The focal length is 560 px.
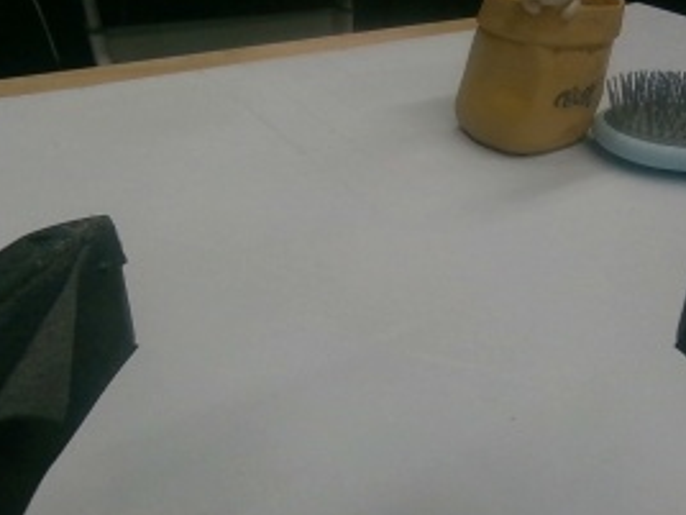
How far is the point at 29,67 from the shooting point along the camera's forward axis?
1486 millimetres

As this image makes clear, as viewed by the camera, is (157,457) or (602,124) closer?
(157,457)

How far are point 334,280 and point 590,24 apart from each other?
18.8 centimetres

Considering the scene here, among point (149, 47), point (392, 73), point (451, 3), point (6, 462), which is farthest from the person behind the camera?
point (451, 3)

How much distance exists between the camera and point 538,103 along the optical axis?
289 millimetres

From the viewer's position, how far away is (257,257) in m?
0.228

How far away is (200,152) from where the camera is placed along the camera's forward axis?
0.996 feet

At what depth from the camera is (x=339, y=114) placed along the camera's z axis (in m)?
0.353

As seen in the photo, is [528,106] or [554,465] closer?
[554,465]

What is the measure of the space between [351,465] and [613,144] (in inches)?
9.46

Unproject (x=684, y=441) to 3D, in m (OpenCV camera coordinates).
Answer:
(0.102, 0.055, 0.158)

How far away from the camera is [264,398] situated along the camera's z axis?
171mm

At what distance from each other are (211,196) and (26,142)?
0.119m

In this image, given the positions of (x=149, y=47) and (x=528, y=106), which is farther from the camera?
(x=149, y=47)

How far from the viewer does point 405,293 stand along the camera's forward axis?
0.694 ft

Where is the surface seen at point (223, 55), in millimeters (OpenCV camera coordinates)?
(-94, -161, 454)

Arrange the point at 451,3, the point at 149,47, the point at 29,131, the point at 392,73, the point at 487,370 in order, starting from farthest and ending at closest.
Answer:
1. the point at 451,3
2. the point at 149,47
3. the point at 392,73
4. the point at 29,131
5. the point at 487,370

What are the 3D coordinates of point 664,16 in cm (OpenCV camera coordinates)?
(35.4, -26.5, 59.3)

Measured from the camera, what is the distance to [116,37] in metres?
1.586

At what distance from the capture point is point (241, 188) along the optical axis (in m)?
0.274

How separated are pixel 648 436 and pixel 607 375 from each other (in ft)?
0.081

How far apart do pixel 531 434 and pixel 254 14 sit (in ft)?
5.875

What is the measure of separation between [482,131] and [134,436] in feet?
0.778
